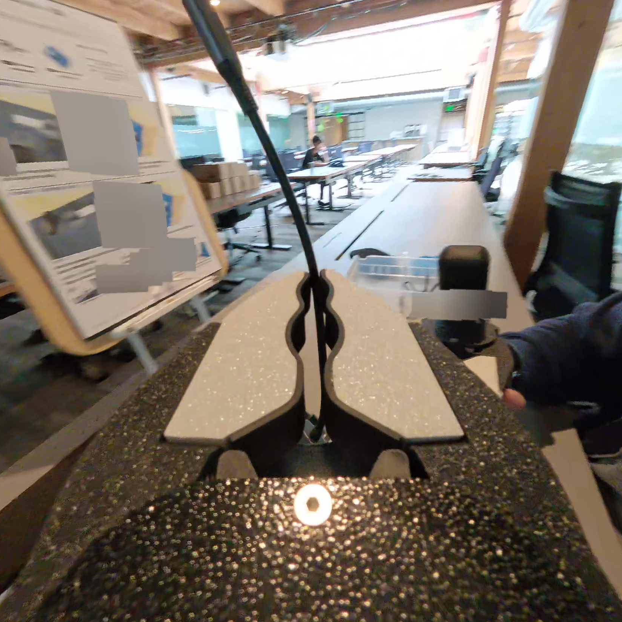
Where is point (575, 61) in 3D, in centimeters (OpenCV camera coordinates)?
(117.9, -111.5, 129.0)

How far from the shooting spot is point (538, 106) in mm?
1459

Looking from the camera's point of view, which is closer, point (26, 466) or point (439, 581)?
point (439, 581)

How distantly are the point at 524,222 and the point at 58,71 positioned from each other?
198.0 centimetres

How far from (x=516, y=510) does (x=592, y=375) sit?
0.522 m

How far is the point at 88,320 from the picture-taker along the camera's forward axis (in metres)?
0.430

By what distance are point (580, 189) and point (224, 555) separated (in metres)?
1.489

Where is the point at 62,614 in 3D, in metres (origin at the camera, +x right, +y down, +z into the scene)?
(-0.032, 0.039, 0.041)

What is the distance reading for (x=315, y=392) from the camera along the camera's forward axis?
54.6 centimetres

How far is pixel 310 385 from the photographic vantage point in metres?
0.564

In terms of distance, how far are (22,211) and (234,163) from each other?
276.5 centimetres

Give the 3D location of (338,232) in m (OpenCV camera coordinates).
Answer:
(0.133, -0.389, 1.469)

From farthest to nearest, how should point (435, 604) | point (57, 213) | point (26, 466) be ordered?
point (26, 466) > point (57, 213) > point (435, 604)

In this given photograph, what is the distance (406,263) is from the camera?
82.1 cm

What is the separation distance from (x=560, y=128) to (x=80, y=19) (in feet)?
6.178

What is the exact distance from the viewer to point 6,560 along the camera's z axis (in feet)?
1.159

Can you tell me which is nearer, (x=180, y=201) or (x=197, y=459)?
(x=197, y=459)

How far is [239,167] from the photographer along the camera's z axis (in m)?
2.877

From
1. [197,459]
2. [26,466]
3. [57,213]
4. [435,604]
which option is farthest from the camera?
[26,466]

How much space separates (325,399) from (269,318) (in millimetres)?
32

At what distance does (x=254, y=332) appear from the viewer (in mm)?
91

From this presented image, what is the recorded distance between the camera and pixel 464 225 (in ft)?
4.662

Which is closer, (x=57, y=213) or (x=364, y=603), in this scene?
(x=364, y=603)
